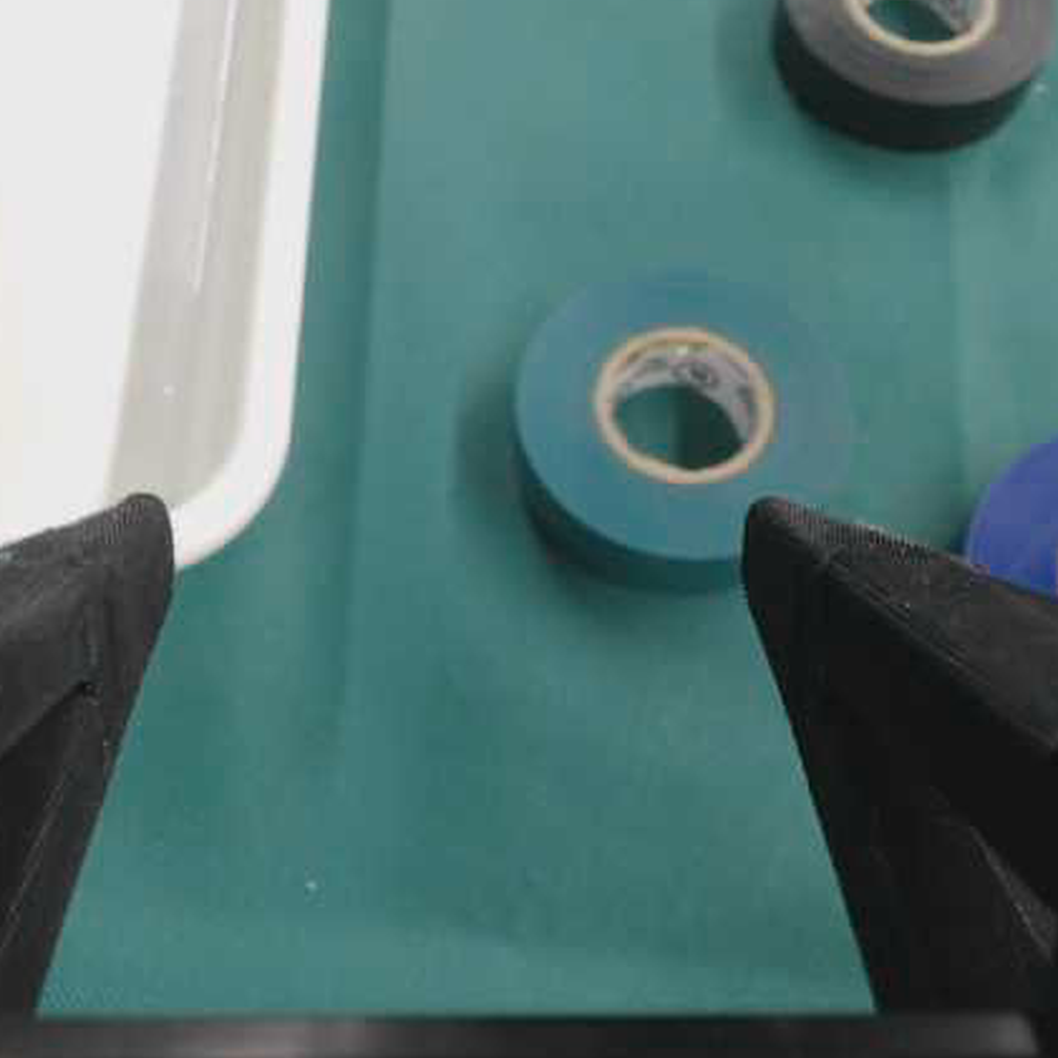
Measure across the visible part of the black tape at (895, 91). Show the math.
Actual size: about 6.6 cm
Edge pixels: (777, 22), (1054, 22)
Size in the image = 1054 - 777 = 277 px
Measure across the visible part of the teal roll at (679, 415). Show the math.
Actual size: about 7.2 cm
Edge pixels: (552, 539), (787, 311)
Size in the image = sqrt((787 - 552)^2 + (539 - 311)^2) = 327 px
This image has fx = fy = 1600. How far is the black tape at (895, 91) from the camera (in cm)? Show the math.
Depth = focal length * actual size / size in the image = 1600 * 6.6 / 277 = 38.1 cm
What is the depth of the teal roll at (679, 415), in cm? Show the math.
Depth = focal length * actual size / size in the image = 1600 * 7.2 / 327 = 35.2 cm
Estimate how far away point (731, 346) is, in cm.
34.1
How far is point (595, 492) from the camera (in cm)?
32.4
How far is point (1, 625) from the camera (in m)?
0.119
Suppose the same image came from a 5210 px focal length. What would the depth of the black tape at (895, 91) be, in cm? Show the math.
Depth = focal length * actual size / size in the image = 5210 * 6.6 / 277 = 124.1 cm
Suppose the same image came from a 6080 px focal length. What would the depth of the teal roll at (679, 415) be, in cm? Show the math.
Depth = focal length * actual size / size in the image = 6080 * 7.2 / 327 = 133.9 cm
